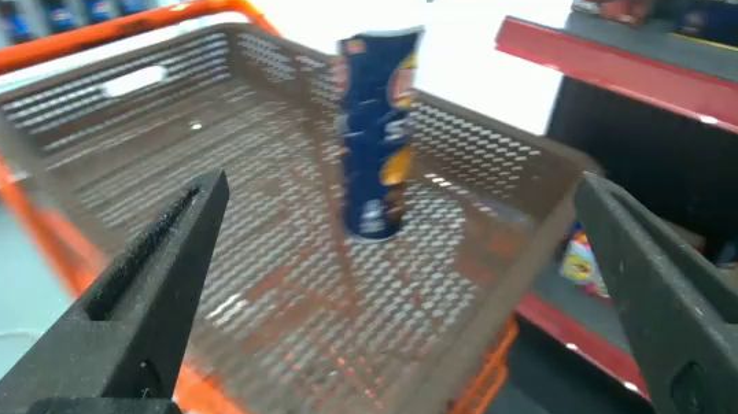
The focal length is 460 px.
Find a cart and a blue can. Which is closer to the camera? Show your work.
Cart: pixel (353, 336), depth ≈ 37.2 cm
Blue can: pixel (373, 67), depth ≈ 29.9 cm
Comparison: 29.9 < 37.2
Answer: blue can
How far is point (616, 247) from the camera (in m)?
0.108
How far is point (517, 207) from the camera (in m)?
0.460
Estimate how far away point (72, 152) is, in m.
0.509
